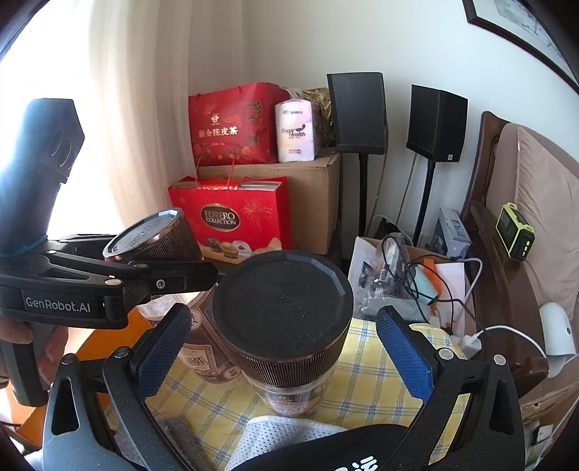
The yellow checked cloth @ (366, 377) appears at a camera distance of 0.191 meters.
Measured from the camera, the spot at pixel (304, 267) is 0.110 meters away.
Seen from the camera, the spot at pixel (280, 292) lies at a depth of 0.097 meters.
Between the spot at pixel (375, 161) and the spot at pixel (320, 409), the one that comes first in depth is the spot at pixel (320, 409).
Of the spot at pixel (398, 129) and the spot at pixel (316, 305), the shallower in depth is the spot at pixel (316, 305).
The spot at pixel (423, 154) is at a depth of 0.535 meters.
